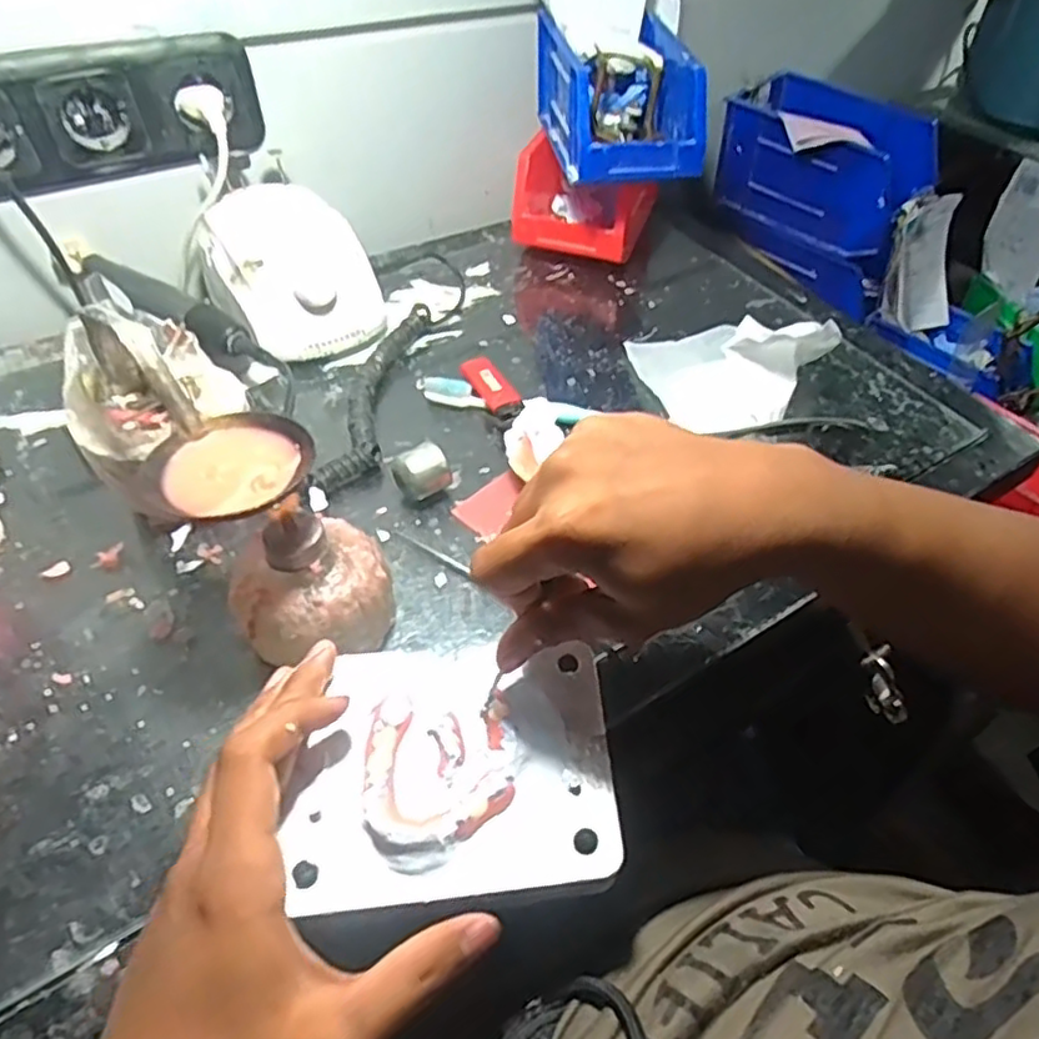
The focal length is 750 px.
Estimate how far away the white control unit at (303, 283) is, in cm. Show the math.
Endpoints: (202, 272), (375, 273)
Actual size ≈ 13.1 cm
Apparent size = sqrt((375 - 202)^2 + (273 - 272)^2) = 173 px
Depth = focal length * actual size / apparent size = 750 * 13.1 / 173 = 56.8 cm
